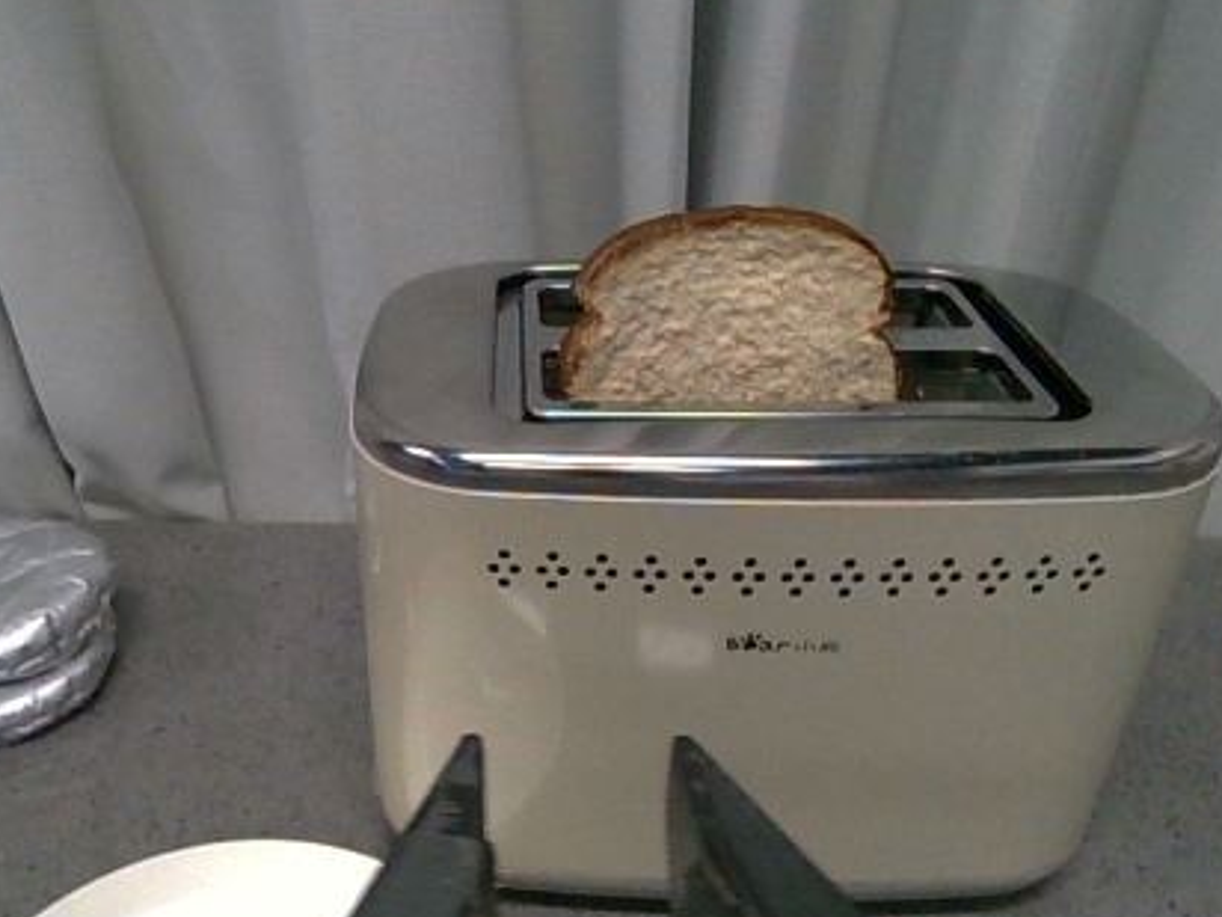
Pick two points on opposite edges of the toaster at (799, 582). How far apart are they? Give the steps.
Real size ≈ 23.2 cm
Opposite edges: (364, 579), (1174, 586)
Apparent size = √((1174 − 364)² + (586 − 579)²) = 810 px
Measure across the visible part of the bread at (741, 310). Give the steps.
Real size ≈ 9.2 cm
Opposite edges: (575, 317), (895, 304)
Apparent size = √((895 − 575)² + (317 − 304)²) = 320 px
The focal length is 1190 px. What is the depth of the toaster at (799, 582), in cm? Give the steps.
Distance = focal length × real size / apparent size = 1190 × 23.2 / 810 = 34.1 cm
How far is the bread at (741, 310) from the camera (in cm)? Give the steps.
Distance = focal length × real size / apparent size = 1190 × 9.2 / 320 = 34.2 cm
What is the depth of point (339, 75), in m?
0.492
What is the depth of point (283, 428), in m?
0.620
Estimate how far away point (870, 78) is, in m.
0.529
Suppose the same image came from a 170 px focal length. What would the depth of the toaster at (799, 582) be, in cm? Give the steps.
Distance = focal length × real size / apparent size = 170 × 23.2 / 810 = 4.9 cm
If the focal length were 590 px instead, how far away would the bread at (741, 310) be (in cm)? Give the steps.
Distance = focal length × real size / apparent size = 590 × 9.2 / 320 = 17.0 cm
